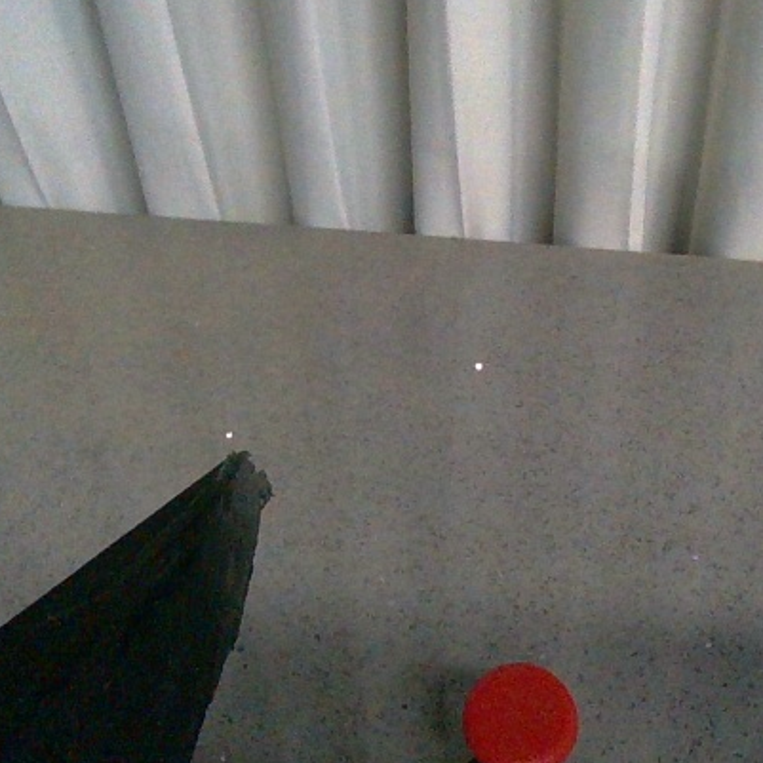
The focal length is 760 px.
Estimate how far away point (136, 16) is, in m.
0.61
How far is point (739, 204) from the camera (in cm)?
67.4
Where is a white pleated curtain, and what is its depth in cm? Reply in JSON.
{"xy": [493, 46], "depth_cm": 62.1}
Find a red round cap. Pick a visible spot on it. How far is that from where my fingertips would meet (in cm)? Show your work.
Where the fingertips would meet: pixel (558, 483), depth ≈ 10.2 cm
Red round cap: pixel (520, 716), depth ≈ 24.4 cm
Ahead = object depth − fingertip depth = 24.4 − 10.2 = 14.2 cm
Right of the fingertips ≈ 0.0 cm
Down from the fingertips ≈ 10.6 cm
Distance = √(ahead² + right² + down²) = √(14.2² + 0.0² + 10.6²) = 17.7 cm
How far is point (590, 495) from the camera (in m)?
0.43
